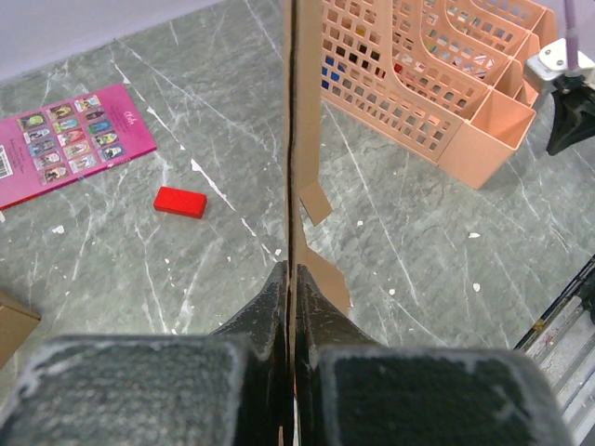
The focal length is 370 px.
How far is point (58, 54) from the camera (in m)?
0.55
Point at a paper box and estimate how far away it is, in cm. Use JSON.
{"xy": [19, 321], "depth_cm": 34.9}
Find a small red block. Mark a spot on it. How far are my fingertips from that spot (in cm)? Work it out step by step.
Where the fingertips would meet: at (299, 271), depth ≈ 14.9 cm
Small red block: at (178, 202), depth ≈ 44.1 cm
Forward = object depth − fingertip depth = 44.1 − 14.9 = 29.2 cm
Right of the fingertips ≈ -14.4 cm
Down from the fingertips ≈ -4.7 cm
Distance = √(forward² + right² + down²) = √(29.2² + (-14.4)² + (-4.7)²) = 32.9 cm
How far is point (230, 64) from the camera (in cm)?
57.8
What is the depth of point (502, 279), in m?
0.45
